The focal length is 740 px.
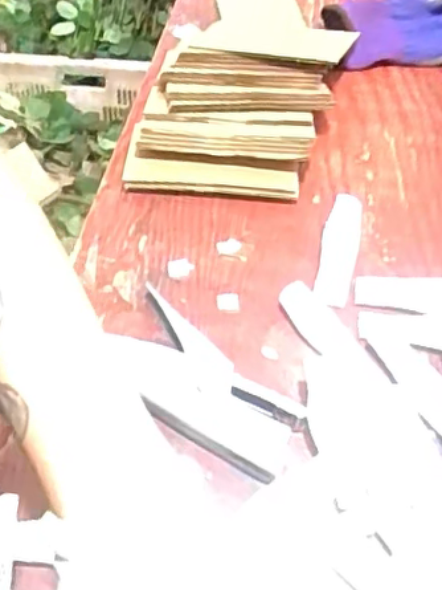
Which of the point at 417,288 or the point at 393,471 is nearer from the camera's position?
the point at 393,471

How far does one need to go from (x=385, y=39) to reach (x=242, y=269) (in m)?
0.304

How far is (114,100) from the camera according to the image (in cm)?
147.8

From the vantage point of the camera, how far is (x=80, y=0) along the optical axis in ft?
5.711

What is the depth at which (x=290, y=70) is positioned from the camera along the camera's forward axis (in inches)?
25.43

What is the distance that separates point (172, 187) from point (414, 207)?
7.67 inches

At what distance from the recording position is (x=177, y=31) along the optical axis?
71.2 centimetres

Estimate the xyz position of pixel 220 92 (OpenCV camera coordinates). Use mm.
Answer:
(-1, -176, 628)

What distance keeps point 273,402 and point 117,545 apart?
5.08 inches

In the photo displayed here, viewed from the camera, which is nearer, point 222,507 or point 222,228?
point 222,507

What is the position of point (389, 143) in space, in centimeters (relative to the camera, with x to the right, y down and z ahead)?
(14.5, -13.3, 65.6)

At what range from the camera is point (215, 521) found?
17.88 inches

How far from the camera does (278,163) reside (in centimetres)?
59.9

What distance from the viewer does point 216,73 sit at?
644mm

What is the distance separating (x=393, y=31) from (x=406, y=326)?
13.02 inches

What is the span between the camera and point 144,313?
54.3 cm

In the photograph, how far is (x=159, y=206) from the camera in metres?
0.603

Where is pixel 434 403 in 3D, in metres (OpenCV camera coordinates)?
(0.134, 0.066, 0.508)

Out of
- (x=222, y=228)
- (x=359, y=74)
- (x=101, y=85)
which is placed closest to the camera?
(x=222, y=228)

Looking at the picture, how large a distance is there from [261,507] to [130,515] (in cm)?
7.7

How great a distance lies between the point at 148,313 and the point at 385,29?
38.6cm

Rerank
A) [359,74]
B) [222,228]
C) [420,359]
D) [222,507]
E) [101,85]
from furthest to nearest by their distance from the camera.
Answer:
1. [101,85]
2. [359,74]
3. [222,228]
4. [420,359]
5. [222,507]

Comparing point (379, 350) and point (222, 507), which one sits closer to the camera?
point (222, 507)
